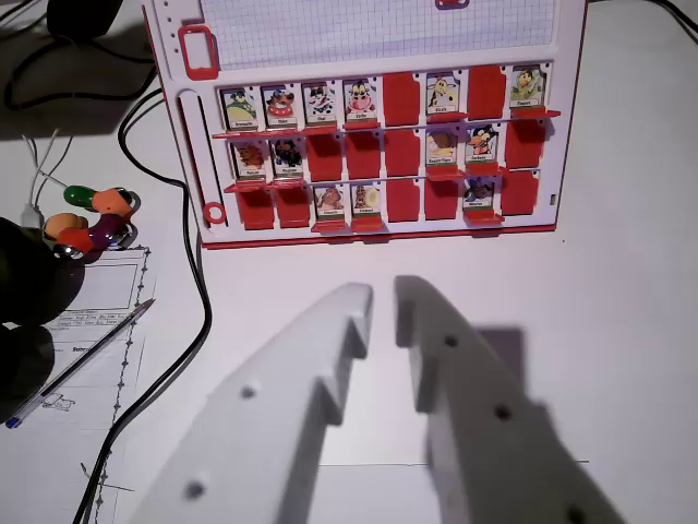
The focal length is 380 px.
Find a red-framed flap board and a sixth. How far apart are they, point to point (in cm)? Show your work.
Red-framed flap board: pixel (563, 131), depth: about 29.0 cm
Sixth: pixel (442, 146), depth: about 29.9 cm
Difference across the image: about 9.0 cm
Depth difference = 29.9 - 29.0 = 0.9 cm
Distance = sqrt(difference across the image^2 + depth difference^2) = sqrt(9.0^2 + 0.9^2) = 9.0 cm
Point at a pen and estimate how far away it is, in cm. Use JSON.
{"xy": [82, 360], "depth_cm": 31.3}
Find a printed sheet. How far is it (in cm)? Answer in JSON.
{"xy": [104, 328], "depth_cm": 32.3}
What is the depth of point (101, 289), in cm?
33.8
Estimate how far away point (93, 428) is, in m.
0.29
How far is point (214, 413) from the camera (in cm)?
7.8
